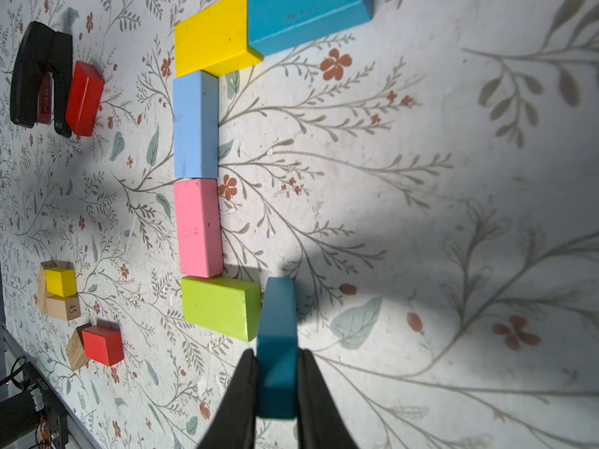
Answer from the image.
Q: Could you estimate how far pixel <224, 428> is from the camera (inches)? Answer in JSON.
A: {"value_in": 2.4}
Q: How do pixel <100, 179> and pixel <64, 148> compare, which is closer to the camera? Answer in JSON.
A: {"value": "pixel <100, 179>"}
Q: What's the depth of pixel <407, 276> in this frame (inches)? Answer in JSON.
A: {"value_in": 4.6}
